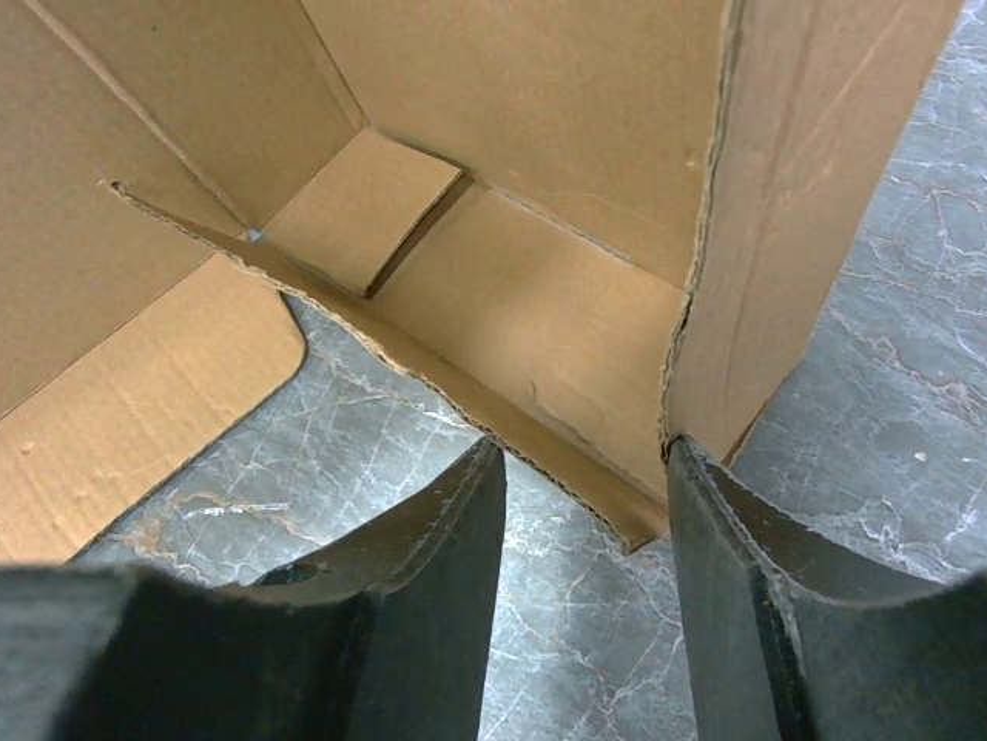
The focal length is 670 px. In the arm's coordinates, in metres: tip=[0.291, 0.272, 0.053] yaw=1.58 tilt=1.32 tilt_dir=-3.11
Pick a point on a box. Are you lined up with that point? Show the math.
Box: at (552, 184)
Where the gripper would land if it went straight down: (598, 486)
Error right in the picture: about -0.011 m
Error up in the picture: about 0.087 m
Picture right, in the arm's axes = (cos(yaw), sin(yaw)) = (cos(1.58), sin(1.58)) = (-0.009, 1.000)
Picture up, in the arm's axes = (-sin(yaw), cos(yaw)) = (-1.000, -0.009)
Move = error right * picture right + error up * picture up = -0.011 * (-0.009, 1.000) + 0.087 * (-1.000, -0.009) = (-0.087, -0.012) m
Goal = tip + move = (0.291, 0.272) + (-0.087, -0.012) = (0.204, 0.260) m
Distance to move = sqrt((-0.087)^2 + (-0.012)^2) = 0.088 m
Lined up (within 0.02 m)? 0.088 >= 0.02, so no
